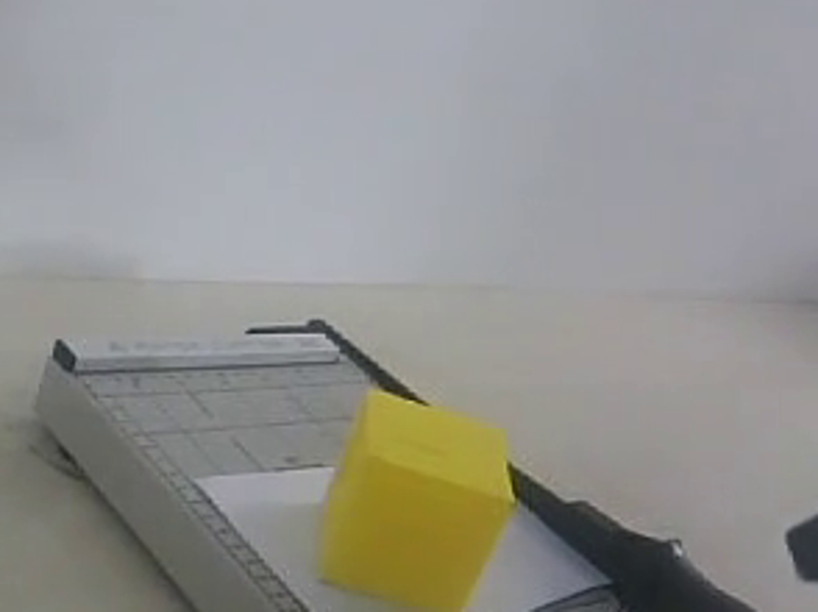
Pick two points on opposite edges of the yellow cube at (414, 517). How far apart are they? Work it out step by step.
Actual span ≈ 8.2 cm
Edges: (384, 601), (452, 413)
Apparent span = √((452 − 384)² + (601 − 413)²) = 200 px
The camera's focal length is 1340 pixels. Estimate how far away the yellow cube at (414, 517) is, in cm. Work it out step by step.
Distance = focal length × actual span ÷ apparent span = 1340 × 8.2 ÷ 200 = 54.9 cm
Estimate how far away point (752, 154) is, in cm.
108.9
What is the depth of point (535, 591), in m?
0.57
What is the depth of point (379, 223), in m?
0.90
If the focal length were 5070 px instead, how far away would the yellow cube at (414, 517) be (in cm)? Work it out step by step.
Distance = focal length × actual span ÷ apparent span = 5070 × 8.2 ÷ 200 = 207.9 cm
